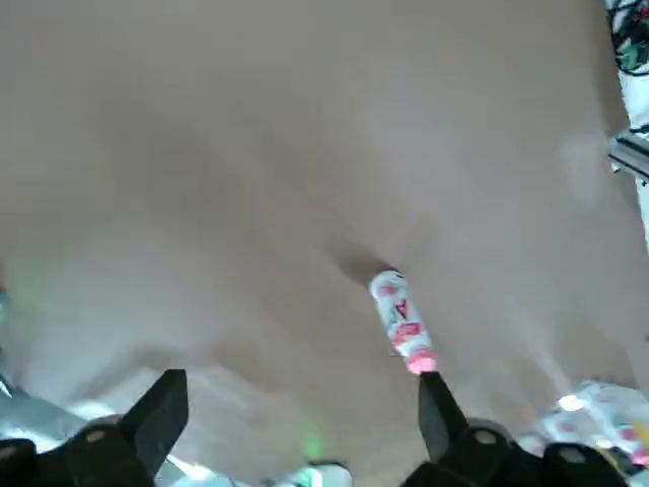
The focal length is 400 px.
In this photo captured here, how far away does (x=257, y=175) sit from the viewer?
0.589 meters

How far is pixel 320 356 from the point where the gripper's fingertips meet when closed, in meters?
0.723

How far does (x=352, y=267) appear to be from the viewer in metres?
0.724

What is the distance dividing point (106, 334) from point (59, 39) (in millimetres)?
492

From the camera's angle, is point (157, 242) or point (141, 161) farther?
point (157, 242)

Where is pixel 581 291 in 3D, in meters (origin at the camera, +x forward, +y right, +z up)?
(0.862, 0.564, -0.094)

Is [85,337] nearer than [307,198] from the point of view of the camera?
No

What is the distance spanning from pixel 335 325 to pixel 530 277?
417 millimetres

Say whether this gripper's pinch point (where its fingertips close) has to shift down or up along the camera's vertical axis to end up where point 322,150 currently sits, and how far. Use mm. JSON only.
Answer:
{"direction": "up", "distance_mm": 196}

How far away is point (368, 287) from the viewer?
0.760 m

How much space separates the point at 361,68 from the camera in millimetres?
524

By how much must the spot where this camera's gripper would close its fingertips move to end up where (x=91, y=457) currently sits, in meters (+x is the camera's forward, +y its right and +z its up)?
(-0.066, -0.046, 0.003)

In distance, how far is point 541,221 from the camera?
0.727 m

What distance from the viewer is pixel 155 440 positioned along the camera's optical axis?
0.390ft

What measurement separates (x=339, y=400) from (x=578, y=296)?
0.601 metres

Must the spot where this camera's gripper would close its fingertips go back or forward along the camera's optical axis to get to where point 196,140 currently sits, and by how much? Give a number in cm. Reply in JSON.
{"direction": "forward", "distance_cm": 39.0}

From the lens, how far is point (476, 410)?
109.1 cm

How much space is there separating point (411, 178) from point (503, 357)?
1.929 feet

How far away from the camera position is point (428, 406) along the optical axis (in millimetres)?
124

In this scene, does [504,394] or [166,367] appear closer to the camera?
[166,367]

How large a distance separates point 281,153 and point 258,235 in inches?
5.82

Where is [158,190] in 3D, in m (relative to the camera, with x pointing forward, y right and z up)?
(0.578, -0.247, 0.087)

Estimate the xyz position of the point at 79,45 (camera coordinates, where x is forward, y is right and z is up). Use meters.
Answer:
(0.461, -0.292, 0.241)

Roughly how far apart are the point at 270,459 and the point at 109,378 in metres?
0.514

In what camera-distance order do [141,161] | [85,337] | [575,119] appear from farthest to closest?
[85,337]
[575,119]
[141,161]

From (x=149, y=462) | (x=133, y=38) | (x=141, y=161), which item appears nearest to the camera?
(x=149, y=462)

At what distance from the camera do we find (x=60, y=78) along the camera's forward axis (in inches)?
18.80
